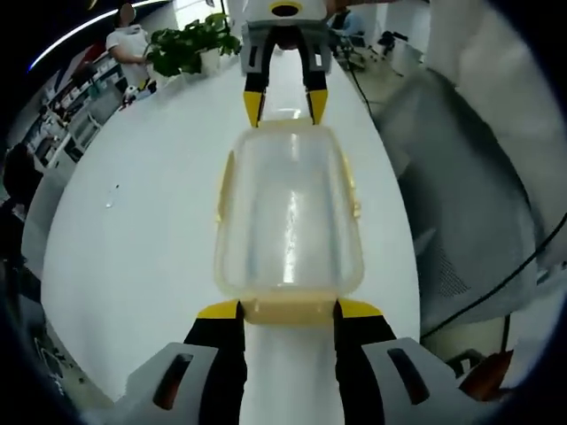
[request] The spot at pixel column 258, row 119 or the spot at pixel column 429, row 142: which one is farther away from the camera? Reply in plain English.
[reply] It's the spot at pixel column 429, row 142.
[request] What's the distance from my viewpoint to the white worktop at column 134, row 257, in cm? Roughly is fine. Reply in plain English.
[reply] I'd say 23 cm.
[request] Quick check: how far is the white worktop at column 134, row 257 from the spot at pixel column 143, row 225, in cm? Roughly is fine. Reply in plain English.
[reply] About 6 cm.
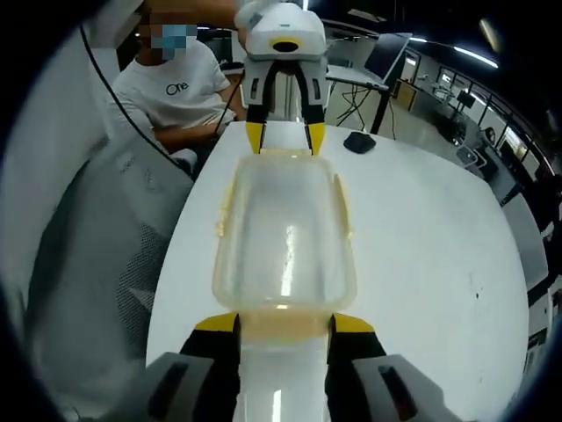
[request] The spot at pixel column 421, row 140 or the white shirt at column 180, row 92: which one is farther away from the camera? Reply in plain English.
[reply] It's the spot at pixel column 421, row 140.
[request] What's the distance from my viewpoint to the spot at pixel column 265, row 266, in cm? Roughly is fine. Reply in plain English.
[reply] I'd say 19 cm.
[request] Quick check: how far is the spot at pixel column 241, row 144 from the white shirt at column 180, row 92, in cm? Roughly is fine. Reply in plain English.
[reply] About 39 cm.
